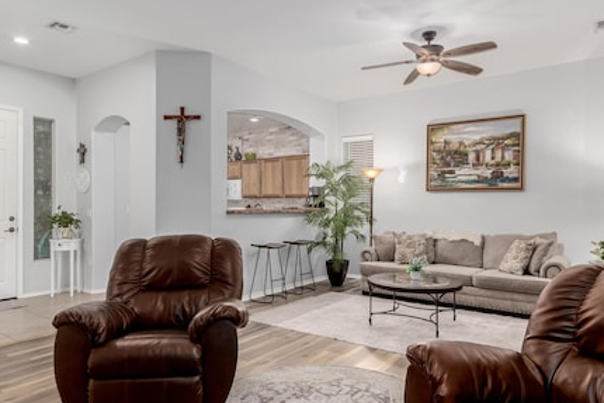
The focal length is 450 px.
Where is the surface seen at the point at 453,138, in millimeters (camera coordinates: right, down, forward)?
(2109, -883, 6329)

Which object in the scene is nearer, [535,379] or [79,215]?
[535,379]

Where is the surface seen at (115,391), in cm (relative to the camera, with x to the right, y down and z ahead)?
(-97, 99, 234)

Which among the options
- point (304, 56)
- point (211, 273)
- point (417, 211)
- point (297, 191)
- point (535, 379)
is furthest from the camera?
point (297, 191)

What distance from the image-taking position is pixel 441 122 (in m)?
6.44

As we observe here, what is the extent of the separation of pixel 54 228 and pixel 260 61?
3388 millimetres

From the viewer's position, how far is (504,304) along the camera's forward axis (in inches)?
198

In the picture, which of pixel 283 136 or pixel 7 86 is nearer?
pixel 7 86

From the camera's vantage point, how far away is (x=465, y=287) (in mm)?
5283

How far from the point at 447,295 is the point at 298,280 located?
2104mm

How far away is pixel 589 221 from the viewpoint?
17.7ft

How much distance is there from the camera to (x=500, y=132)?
19.6ft

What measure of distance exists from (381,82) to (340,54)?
1341 mm

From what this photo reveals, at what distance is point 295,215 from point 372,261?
4.29 ft

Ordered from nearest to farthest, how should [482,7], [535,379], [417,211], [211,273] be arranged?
[535,379] < [211,273] < [482,7] < [417,211]

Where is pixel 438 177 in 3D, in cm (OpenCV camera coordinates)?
(195, -34, 647)

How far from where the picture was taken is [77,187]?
6.09 metres

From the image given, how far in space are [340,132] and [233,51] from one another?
9.48ft

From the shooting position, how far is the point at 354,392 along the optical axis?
292 cm

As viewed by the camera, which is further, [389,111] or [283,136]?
[283,136]

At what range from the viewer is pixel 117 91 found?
5.49m

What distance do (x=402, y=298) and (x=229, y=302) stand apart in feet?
11.9

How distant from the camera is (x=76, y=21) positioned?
416 centimetres
